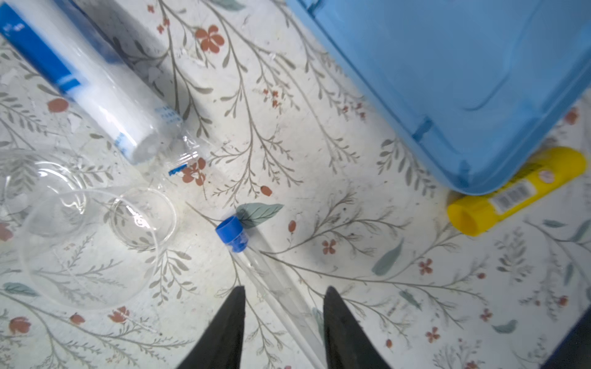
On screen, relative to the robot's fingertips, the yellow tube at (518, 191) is higher.
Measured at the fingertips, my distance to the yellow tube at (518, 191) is 181 millimetres.
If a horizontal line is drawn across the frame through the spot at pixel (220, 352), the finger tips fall above it.
